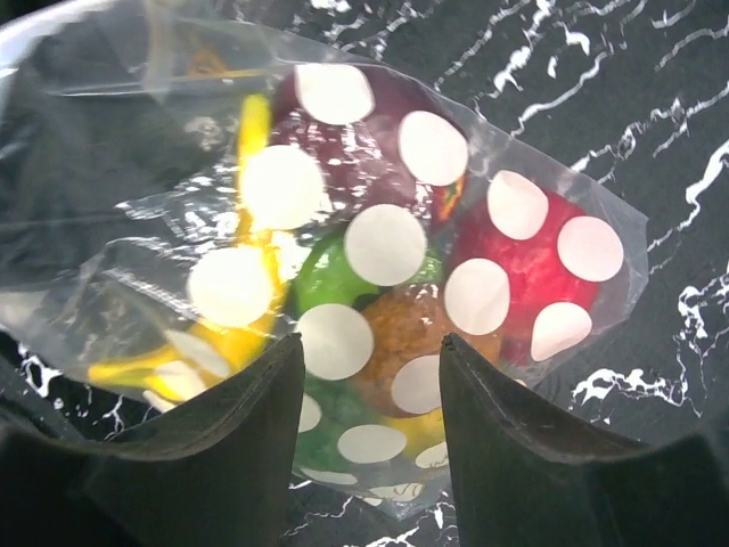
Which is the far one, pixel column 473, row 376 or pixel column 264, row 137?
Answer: pixel column 264, row 137
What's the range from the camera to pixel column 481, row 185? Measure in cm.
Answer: around 19.5 centimeters
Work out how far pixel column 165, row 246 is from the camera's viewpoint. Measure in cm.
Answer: around 17.9 centimeters
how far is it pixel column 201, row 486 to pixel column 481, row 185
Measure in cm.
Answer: around 16.1 centimeters
